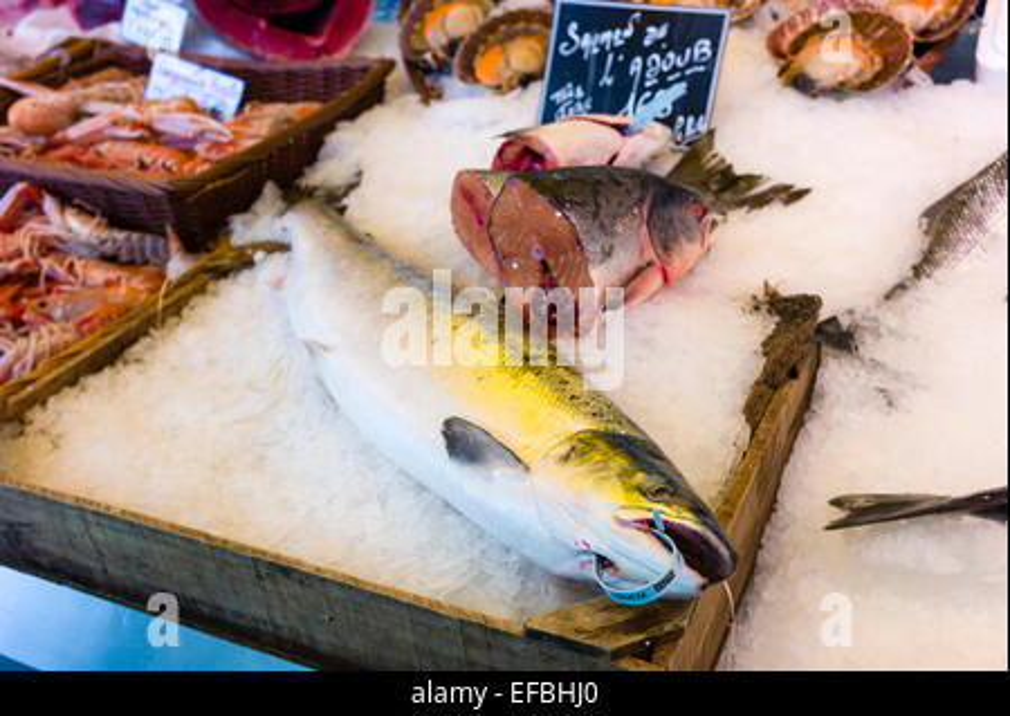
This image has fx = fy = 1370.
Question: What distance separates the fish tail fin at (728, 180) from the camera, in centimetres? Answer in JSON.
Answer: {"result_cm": 147}

